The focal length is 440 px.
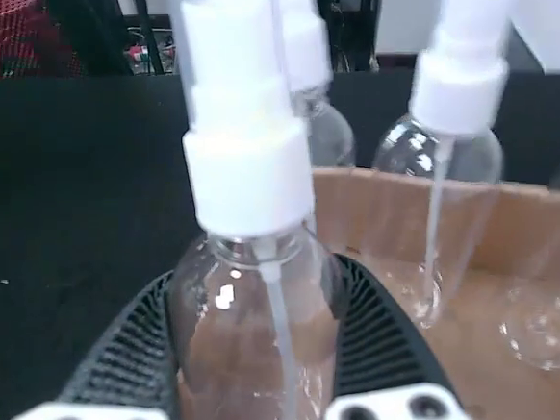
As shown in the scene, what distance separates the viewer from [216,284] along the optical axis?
0.305ft

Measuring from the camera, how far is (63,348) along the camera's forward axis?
0.195 m

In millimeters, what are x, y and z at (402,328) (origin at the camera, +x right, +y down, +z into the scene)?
(26, 25, 94)

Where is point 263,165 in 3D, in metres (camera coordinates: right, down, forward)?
(-0.003, -0.008, 0.080)

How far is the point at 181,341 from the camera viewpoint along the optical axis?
98 millimetres

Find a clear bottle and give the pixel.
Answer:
[253,301]

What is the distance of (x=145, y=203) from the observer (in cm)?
25.2

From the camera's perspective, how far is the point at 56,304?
21.0 cm

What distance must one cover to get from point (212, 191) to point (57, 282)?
0.563ft

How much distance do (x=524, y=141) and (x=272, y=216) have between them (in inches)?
10.03

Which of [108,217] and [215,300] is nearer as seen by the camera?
[215,300]

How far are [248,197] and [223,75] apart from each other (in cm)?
2.2

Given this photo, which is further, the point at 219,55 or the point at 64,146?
the point at 64,146

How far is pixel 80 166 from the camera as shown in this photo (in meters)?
0.276

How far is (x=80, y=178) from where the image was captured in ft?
0.884

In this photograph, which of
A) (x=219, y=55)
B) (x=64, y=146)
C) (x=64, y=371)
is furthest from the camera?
(x=64, y=146)

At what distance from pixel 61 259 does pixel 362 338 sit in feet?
0.614

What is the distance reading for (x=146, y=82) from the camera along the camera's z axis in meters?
0.341
